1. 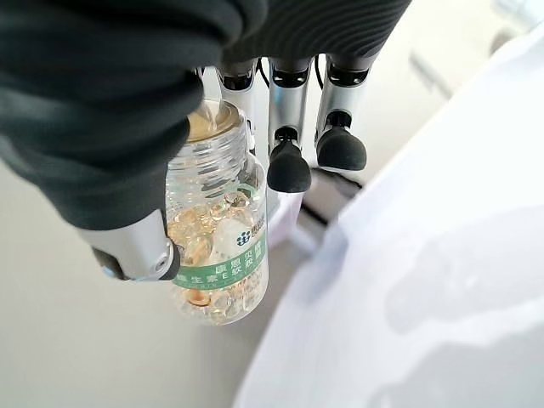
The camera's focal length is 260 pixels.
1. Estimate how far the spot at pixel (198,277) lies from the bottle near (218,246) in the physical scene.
17 mm
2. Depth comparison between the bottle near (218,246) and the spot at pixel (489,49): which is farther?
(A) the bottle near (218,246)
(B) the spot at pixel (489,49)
B
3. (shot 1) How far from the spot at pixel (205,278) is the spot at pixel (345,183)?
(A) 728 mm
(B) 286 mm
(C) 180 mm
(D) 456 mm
D
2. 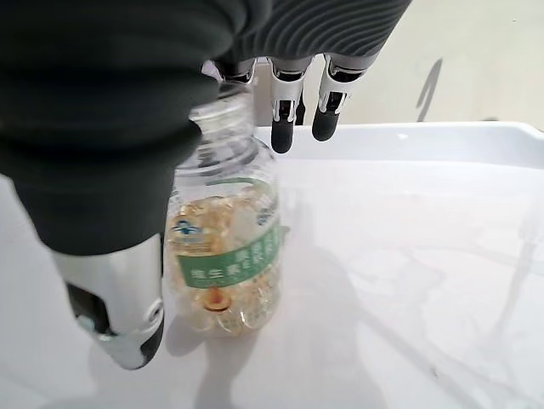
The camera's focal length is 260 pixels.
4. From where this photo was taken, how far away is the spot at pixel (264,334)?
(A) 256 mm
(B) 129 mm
B
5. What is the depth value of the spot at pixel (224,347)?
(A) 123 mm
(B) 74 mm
A
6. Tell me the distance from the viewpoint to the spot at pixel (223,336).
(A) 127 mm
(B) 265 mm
A
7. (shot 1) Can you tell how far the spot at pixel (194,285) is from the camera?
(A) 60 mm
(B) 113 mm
B
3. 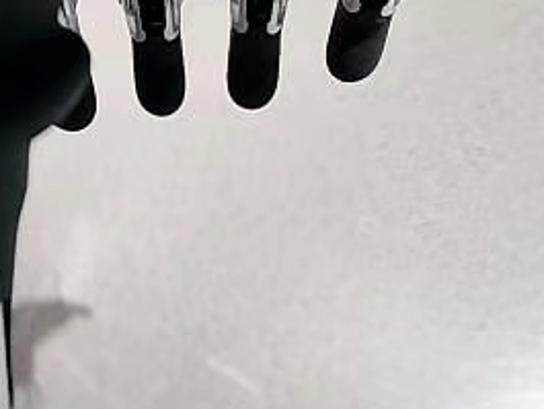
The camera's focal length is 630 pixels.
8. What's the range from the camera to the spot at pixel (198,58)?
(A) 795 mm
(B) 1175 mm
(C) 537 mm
A
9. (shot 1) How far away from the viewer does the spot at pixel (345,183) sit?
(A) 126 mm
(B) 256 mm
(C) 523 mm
C
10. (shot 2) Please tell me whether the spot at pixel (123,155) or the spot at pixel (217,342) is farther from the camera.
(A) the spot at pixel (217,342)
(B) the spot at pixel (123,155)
A
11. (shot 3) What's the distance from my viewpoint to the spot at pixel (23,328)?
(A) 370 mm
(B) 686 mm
B
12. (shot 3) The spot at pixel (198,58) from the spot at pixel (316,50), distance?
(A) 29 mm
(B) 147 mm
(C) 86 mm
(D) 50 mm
B
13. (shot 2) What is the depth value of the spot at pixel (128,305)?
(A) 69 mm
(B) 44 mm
A
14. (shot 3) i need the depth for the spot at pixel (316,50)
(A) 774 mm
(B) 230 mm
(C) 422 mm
A
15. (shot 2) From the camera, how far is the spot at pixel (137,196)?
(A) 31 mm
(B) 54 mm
B
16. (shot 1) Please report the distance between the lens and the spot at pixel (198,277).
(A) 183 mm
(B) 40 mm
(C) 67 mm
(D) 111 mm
D
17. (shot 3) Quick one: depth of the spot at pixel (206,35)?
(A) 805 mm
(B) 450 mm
A
